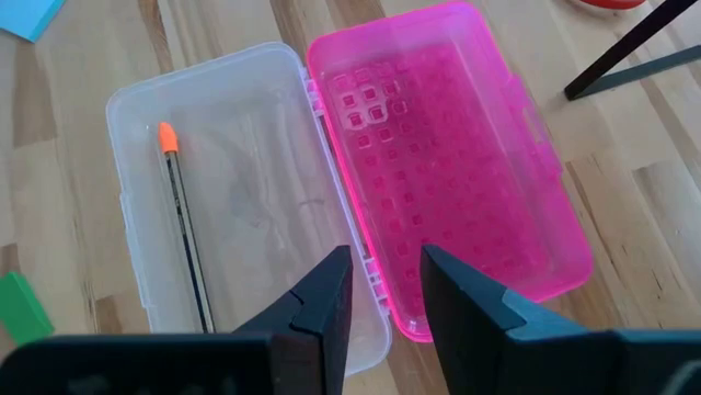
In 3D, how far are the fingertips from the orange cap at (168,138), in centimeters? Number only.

21.8

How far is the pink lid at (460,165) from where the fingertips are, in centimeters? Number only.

17.5

